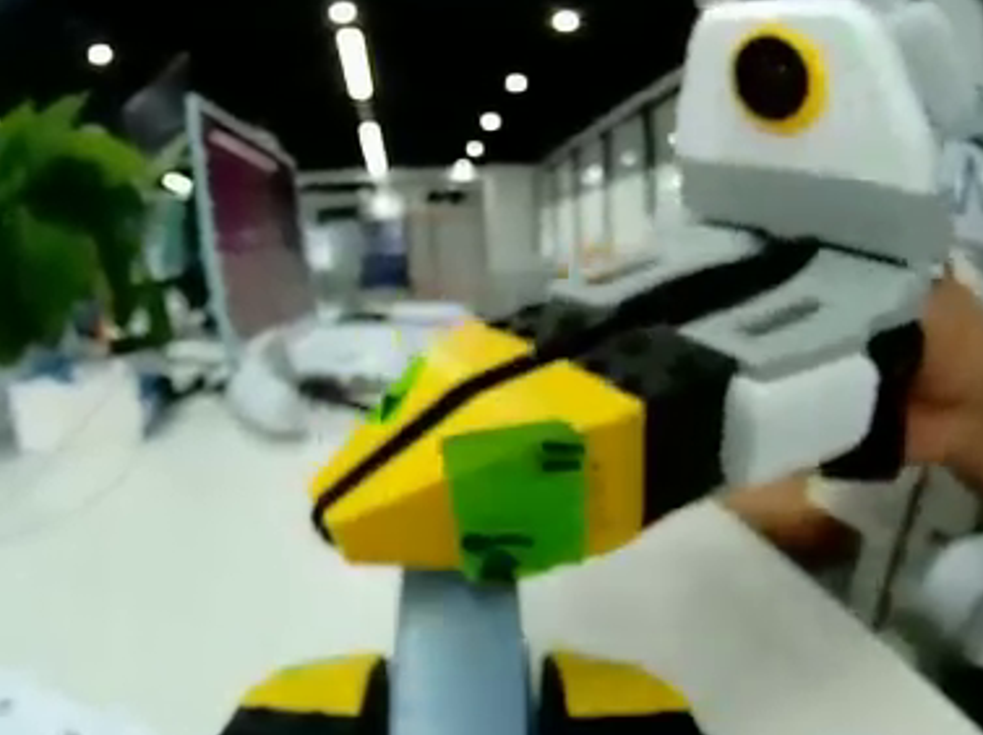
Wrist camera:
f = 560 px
How many metres is the monitor from the camera along each axis? The axes are x right, y up, z forward; give signed x, y, z.
(-0.232, 0.178, 0.489)
